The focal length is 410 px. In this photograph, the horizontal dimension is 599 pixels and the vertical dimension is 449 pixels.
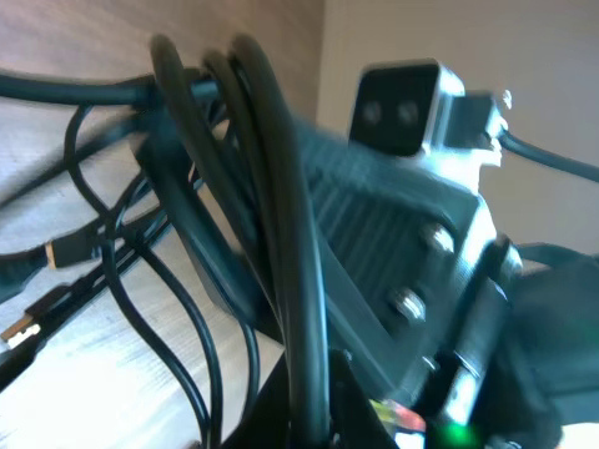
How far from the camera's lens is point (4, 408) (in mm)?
287

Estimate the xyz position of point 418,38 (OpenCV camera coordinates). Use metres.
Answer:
(0.219, -0.343, 0.732)

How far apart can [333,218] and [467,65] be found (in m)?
0.733

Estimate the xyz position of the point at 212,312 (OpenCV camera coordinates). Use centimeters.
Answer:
(-11.3, 11.5, 53.6)

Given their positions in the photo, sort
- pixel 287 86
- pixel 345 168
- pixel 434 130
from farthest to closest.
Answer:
1. pixel 287 86
2. pixel 434 130
3. pixel 345 168

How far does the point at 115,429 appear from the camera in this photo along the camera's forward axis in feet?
1.289

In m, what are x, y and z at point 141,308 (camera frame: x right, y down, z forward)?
(-0.155, 0.083, 0.405)

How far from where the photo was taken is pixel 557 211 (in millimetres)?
695

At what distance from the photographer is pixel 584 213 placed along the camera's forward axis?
681 mm

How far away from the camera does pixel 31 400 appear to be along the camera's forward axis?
30.5cm

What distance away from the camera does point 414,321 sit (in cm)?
10.9

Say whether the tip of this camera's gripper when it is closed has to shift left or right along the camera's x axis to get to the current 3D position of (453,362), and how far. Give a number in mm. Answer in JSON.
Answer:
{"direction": "right", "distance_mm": 43}

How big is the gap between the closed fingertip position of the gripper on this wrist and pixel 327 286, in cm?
2.0

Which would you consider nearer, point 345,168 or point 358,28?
point 345,168

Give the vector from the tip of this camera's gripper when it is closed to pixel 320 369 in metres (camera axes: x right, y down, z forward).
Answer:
(0.000, -0.010, -0.027)

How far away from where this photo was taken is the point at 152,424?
44.6 cm

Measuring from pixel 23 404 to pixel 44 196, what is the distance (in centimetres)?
15.2

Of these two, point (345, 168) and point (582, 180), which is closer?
point (345, 168)

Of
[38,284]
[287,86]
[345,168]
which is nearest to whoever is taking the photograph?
[345,168]

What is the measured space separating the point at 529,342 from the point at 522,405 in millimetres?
36

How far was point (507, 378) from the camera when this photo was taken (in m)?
0.188

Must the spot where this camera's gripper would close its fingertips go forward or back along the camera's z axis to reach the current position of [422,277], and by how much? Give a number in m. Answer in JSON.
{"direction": "forward", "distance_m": 0.018}

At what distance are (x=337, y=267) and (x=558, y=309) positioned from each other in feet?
0.423

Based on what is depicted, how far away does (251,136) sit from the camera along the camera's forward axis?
8.3 centimetres
